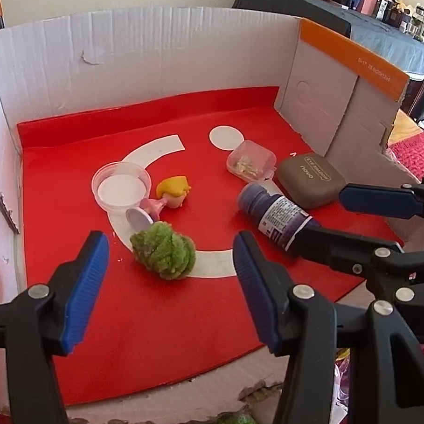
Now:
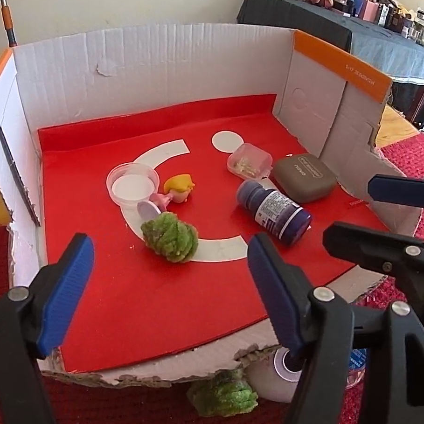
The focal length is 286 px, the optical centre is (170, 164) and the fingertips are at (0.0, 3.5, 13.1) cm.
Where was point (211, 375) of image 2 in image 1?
[213, 419]
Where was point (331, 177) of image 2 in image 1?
[340, 181]
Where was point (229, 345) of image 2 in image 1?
[230, 377]
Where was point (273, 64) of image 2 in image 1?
[277, 54]
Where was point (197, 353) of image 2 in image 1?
[195, 386]
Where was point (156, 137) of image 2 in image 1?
[147, 132]
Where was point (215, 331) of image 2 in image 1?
[215, 358]
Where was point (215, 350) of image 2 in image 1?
[216, 382]
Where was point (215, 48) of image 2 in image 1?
[215, 34]
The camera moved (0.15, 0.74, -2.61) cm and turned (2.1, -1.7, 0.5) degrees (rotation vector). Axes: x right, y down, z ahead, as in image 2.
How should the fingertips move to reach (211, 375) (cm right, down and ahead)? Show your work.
In image 1: (213, 419)
Lens distortion: too large to triangulate
Depth ≈ 9.4 cm
Right of the camera ≈ 1.7 cm
Down from the camera ≈ 8.7 cm
Offset = (right, down, depth) − fingertips = (1.7, 8.7, 9.4) − (0.0, 3.5, 13.1) = (1.7, 5.2, -3.7) cm
Between the fingers? no
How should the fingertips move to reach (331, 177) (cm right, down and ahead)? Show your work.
In image 1: (340, 181)
Lens distortion: too large to triangulate
Depth ≈ 21.7 cm
Right of the camera ≈ 13.8 cm
Down from the camera ≈ 1.1 cm
Offset = (right, down, depth) − fingertips = (13.8, 1.1, 21.7) − (0.0, 3.5, 13.1) = (13.8, -2.4, 8.6) cm
Between the fingers? no
